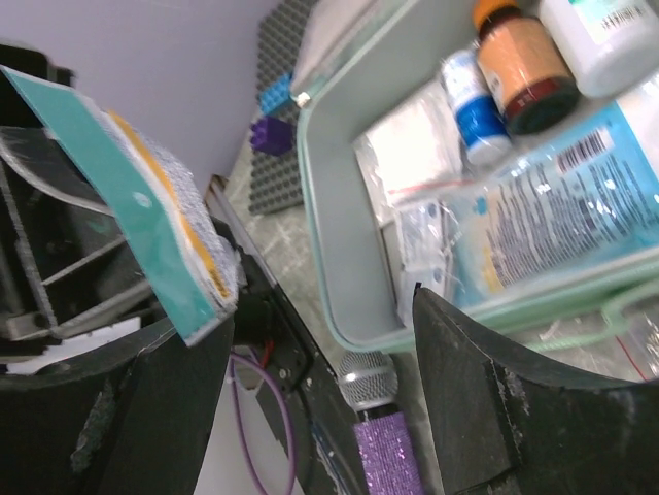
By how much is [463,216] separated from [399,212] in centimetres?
5.6

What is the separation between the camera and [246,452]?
504 mm

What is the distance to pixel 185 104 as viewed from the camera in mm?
591

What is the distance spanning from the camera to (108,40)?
1.647 ft

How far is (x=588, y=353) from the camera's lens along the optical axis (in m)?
0.243

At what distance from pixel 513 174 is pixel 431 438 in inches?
8.26

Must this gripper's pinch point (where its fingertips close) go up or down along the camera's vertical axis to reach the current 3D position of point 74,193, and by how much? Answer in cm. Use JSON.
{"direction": "up", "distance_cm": 4.1}

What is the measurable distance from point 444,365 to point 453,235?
0.208 metres

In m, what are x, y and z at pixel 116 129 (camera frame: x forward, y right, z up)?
(0.110, -0.060, 0.032)

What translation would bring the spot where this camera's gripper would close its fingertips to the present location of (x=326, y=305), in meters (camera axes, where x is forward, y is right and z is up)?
(0.152, -0.003, -0.026)

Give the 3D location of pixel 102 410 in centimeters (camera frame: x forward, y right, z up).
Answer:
(6.7, -3.9, -2.8)

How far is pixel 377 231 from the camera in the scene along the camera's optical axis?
14.59 inches

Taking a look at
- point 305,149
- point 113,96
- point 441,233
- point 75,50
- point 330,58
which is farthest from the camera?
point 113,96

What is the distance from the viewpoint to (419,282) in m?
0.316

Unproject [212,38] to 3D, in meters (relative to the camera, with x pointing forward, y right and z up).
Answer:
(0.557, -0.173, 0.287)

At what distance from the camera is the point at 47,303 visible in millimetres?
174

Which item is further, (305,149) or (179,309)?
(305,149)

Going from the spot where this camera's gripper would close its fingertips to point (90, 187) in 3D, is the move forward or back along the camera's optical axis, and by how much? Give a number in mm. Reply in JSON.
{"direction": "forward", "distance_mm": 30}

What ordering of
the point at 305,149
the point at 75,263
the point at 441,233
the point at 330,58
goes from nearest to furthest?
the point at 75,263 < the point at 441,233 < the point at 330,58 < the point at 305,149

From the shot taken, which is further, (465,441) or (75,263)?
(75,263)

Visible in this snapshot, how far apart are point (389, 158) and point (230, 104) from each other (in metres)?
0.371

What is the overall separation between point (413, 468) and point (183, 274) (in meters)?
0.275

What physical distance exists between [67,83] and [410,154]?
9.48 inches

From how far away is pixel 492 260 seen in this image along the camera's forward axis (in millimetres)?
273

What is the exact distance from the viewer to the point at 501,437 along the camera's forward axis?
6.7 cm

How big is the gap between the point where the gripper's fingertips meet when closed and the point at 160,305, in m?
0.101

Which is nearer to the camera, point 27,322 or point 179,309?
point 179,309
